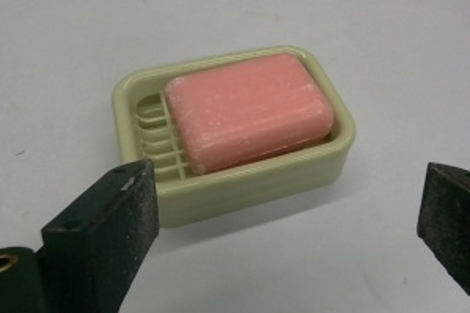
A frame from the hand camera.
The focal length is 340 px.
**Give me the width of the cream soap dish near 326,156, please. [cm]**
12 cm, roughly.

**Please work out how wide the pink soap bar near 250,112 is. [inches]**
Approximately 2 in.

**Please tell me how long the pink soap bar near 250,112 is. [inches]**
It comes to about 3 in.

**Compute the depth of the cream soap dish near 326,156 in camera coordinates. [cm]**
The cream soap dish near 326,156 sits about 17 cm away.

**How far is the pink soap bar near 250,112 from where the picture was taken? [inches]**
Estimated at 7 in.

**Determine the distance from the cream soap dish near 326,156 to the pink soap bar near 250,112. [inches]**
My estimate is 2 in.

